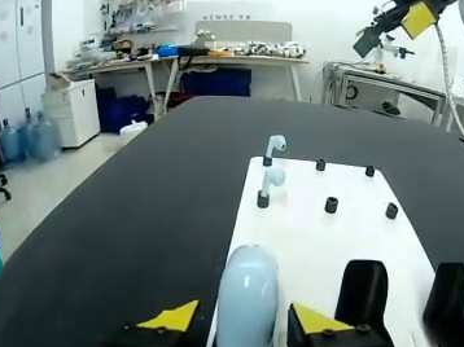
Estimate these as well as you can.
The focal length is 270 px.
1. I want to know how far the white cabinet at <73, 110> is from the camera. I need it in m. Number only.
2.039
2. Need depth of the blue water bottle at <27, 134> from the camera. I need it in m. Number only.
1.915
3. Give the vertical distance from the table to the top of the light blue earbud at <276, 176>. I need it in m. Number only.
0.041
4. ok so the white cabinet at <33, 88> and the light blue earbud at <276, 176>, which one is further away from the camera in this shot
white cabinet
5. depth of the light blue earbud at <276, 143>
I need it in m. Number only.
0.287
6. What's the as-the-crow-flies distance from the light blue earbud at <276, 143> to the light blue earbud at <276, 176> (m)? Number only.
0.078
